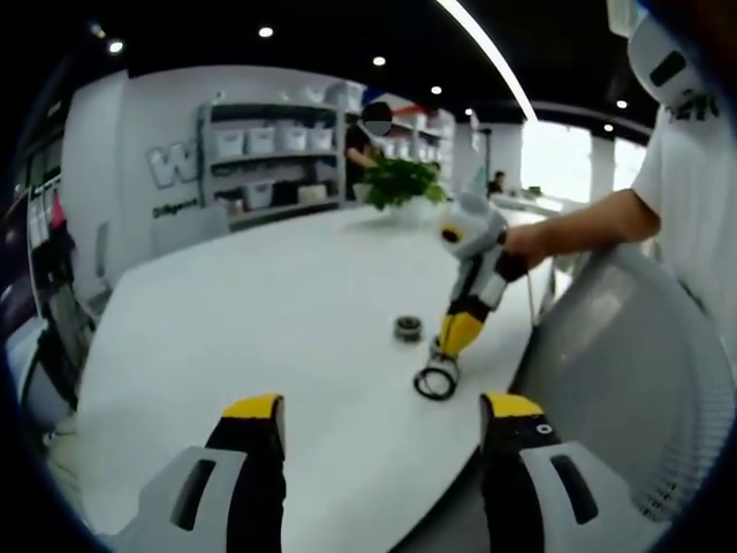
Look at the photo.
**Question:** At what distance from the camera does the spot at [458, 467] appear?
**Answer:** 16.1 cm

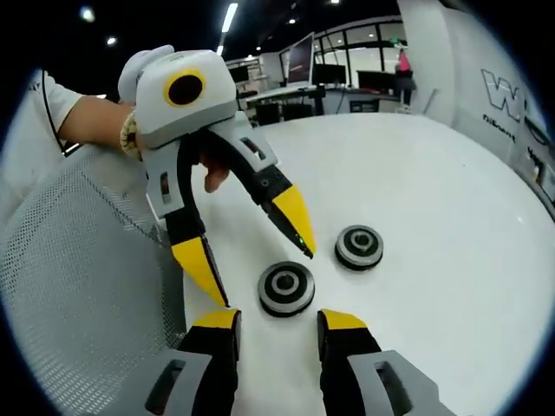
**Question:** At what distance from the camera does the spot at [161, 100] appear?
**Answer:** 7.6 cm

